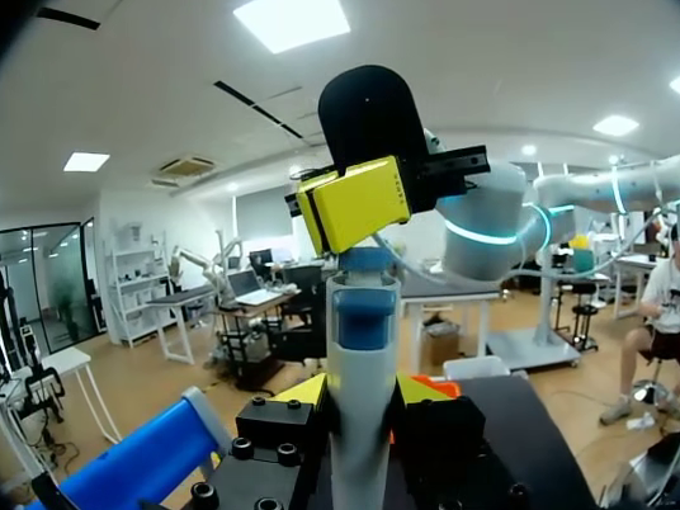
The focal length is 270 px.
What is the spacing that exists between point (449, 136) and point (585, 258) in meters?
2.440

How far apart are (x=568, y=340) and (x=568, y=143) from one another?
10.404 ft

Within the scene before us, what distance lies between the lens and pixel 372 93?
159 mm

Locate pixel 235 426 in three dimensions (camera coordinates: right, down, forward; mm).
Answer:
(-754, 1172, 1496)

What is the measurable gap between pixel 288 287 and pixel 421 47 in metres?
2.407

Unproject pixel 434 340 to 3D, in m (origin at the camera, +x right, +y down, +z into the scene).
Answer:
(0.807, 0.730, 2.128)

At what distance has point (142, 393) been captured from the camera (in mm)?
1835

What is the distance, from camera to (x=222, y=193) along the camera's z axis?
210.73 inches

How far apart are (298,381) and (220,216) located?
5002 mm

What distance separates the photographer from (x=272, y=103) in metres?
2.361

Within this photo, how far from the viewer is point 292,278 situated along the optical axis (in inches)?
154.35

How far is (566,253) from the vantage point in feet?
9.943

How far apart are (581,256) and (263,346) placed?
3.261 metres

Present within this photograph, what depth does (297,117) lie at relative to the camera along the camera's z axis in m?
2.782

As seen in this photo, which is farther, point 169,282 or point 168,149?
point 169,282

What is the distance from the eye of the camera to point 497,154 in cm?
401.6

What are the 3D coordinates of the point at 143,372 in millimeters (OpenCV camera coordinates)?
(-2309, 1288, 2292)

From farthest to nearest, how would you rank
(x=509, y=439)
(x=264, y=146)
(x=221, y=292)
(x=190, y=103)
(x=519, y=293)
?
1. (x=519, y=293)
2. (x=264, y=146)
3. (x=221, y=292)
4. (x=190, y=103)
5. (x=509, y=439)

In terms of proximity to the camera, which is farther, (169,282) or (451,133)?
(169,282)

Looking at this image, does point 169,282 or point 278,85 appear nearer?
point 278,85

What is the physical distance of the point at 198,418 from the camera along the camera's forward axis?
230 millimetres

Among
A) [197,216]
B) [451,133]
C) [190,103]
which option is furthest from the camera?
[197,216]

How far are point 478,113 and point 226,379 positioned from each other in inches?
161.44
